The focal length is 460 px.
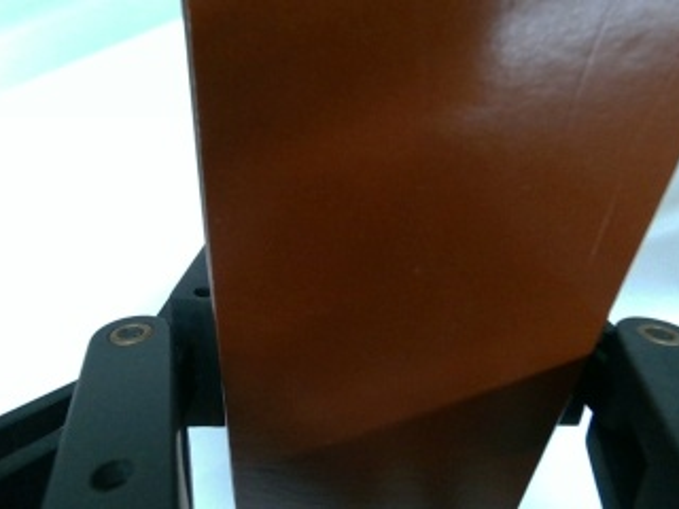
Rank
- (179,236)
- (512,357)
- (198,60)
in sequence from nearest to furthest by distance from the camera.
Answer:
(198,60) < (512,357) < (179,236)

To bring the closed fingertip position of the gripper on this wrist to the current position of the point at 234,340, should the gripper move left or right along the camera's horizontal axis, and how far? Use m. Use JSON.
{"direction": "left", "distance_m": 0.025}

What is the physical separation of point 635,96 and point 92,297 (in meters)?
0.146

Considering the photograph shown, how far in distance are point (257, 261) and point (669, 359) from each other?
6.0cm

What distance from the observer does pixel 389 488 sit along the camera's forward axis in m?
0.088

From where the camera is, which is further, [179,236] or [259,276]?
[179,236]

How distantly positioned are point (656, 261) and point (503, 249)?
0.338ft

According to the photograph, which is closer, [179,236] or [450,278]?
[450,278]

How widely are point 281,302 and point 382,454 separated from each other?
1.52 inches

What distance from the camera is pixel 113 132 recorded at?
0.155m

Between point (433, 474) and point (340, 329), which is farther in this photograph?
point (433, 474)

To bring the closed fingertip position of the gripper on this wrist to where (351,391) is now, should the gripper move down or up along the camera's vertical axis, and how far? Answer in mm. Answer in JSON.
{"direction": "down", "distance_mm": 20}

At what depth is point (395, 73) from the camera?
4.6 centimetres

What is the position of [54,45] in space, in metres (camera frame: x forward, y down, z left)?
(0.159, -0.073, 0.099)

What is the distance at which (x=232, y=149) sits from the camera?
0.167 ft

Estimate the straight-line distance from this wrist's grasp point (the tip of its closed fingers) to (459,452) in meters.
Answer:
0.046

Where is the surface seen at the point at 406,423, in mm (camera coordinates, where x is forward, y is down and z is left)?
(77, 28, -11)

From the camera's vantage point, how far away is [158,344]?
7.0cm

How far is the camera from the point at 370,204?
0.178 feet

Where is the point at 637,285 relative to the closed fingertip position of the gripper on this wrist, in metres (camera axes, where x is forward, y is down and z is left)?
(0.026, 0.007, -0.080)

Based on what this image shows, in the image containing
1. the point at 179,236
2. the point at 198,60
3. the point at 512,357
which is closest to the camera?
the point at 198,60

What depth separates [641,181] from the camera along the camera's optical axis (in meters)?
0.053

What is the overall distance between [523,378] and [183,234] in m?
0.114

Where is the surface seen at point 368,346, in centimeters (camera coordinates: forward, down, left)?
(6.7, 1.3, -0.4)

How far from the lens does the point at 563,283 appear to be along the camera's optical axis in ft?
0.201

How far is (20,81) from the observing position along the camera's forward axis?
0.510ft

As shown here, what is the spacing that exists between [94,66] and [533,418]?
0.171m
